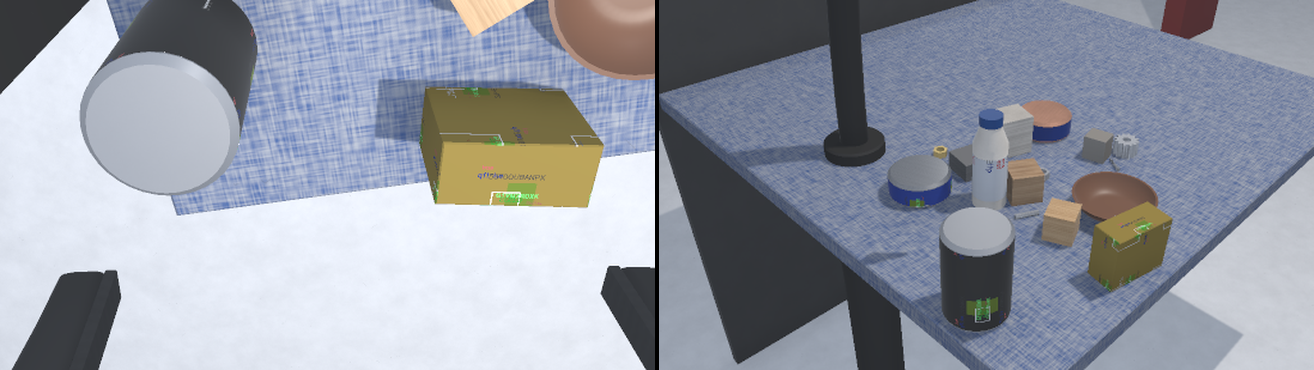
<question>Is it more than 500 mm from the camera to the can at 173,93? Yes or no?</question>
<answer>No.</answer>
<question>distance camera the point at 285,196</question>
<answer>Maybe 459 mm.</answer>
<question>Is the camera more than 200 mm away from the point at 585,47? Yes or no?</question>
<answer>Yes.</answer>
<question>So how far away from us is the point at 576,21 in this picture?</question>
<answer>386 mm from the camera.</answer>
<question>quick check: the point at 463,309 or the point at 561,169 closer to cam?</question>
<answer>It's the point at 561,169.</answer>
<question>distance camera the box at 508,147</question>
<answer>Looks like 359 mm.</answer>
